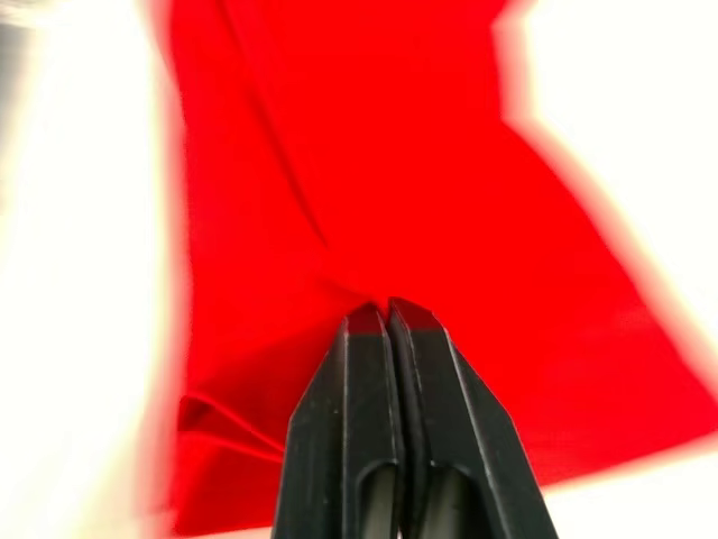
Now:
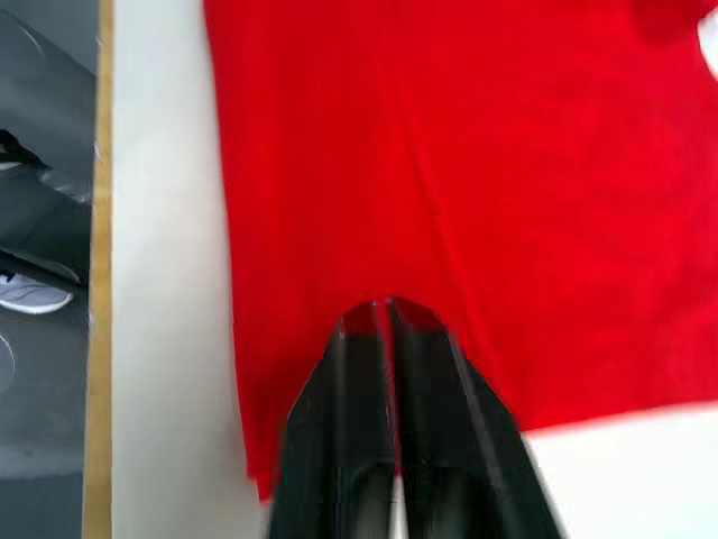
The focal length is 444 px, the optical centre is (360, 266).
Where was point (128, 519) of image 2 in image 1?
out of view
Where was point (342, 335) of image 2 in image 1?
on the gripper
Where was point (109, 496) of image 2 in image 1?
out of view
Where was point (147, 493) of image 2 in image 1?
out of view
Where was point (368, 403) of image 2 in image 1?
on the gripper
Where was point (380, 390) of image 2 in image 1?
on the gripper
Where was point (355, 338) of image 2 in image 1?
on the gripper
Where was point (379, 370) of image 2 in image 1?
on the gripper
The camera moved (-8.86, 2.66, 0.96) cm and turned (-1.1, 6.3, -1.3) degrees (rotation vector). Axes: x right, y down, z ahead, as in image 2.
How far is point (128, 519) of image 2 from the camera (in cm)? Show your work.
Match in image 1: out of view, so can't triangulate
Depth by eye ≈ 11.1 cm
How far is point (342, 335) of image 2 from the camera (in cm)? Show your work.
Match in image 1: it moves with the camera, so can't triangulate
Depth by eye ≈ 7.6 cm
